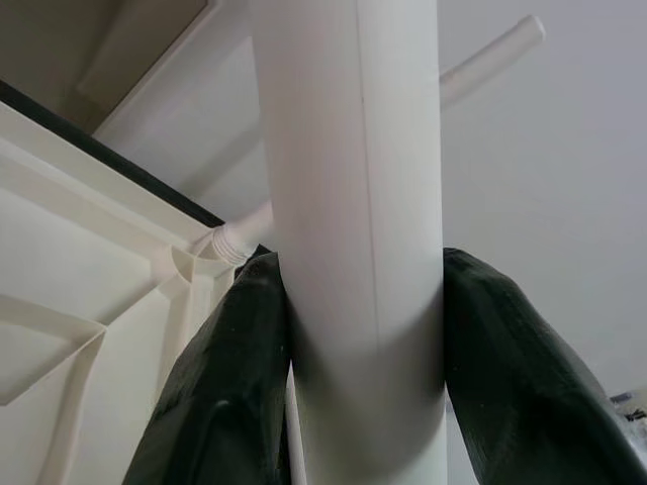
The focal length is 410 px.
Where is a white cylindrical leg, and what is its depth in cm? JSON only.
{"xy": [347, 68], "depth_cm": 6.5}
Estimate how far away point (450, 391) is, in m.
0.079
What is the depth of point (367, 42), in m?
0.064
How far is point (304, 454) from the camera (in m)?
0.092
